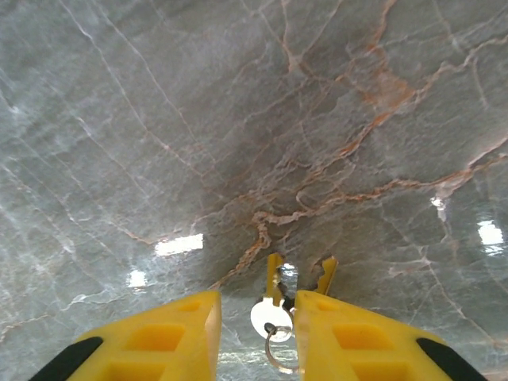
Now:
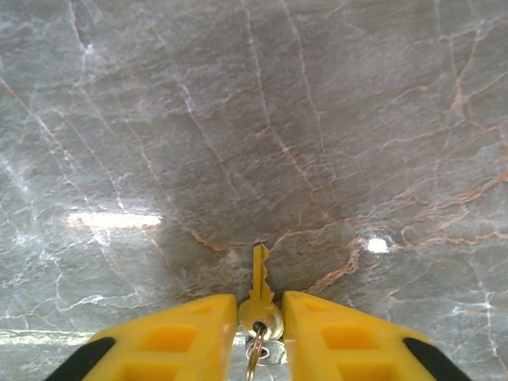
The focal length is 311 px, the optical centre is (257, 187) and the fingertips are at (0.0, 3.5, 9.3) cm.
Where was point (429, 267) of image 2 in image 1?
[341, 229]
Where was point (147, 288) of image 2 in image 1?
[112, 284]
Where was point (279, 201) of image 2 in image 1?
[178, 192]
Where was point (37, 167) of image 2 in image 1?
[14, 202]
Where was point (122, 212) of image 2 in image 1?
[75, 224]
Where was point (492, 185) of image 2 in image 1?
[367, 133]
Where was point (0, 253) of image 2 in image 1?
[14, 270]
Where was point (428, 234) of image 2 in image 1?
[324, 196]
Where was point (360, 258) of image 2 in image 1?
[269, 231]
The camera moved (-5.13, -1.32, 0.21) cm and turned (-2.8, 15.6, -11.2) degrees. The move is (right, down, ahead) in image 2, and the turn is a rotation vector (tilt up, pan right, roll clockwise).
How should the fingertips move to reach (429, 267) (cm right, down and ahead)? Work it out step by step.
In image 1: (341, 229)
Lens distortion: small
With the camera's turn undone = (341, 229) rotated by (2.8, -15.6, 11.2) degrees = (247, 219)
Parallax in x = 247 − 429 = -182 px
Pixels from centre = 247 − 257 = -10 px
Depth = (focal length × move right − pixels from centre × move ahead) / parallax = (311 × (-5.13) − (-10) × 0.21) / (-182) = (-1595.43 − (-2.1)) / (-182) = -1593.33 / (-182) = 8.8 cm
Right of the camera = (x − centre x) × depth / focal length = (429 − 257) × 8.8 / 311 = 4.9 cm
Down from the camera = (y − centre y) × depth / focal length = (267 − 187) × 8.8 / 311 = 2.3 cm
From the fingertips = (right, down, depth) − fingertips = (4.9, 2.3, 8.8) − (0.0, 3.5, 9.3) = (4.9, -1.2, -0.5) cm
Between the fingers? maybe
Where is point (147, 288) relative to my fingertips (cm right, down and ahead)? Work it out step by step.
In image 1: (112, 284)
Lens distortion: small
With the camera's turn undone = (112, 284) rotated by (2.8, -15.6, 11.2) degrees = (-25, 241)
Parallax in x = -25 − 147 = -172 px
Pixels from centre = -25 − 257 = -282 px
Depth = (focal length × move right − pixels from centre × move ahead) / parallax = (311 × (-5.13) − (-282) × 0.21) / (-172) = (-1595.43 − (-59.22)) / (-172) = -1536.21 / (-172) = 8.9 cm
Right of the camera = (x − centre x) × depth / focal length = (147 − 257) × 8.9 / 311 = -3.1 cm
Down from the camera = (y − centre y) × depth / focal length = (288 − 187) × 8.9 / 311 = 2.9 cm
From the fingertips = (right, down, depth) − fingertips = (-3.1, 2.9, 8.9) − (0.0, 3.5, 9.3) = (-3.1, -0.6, -0.4) cm
Between the fingers? maybe
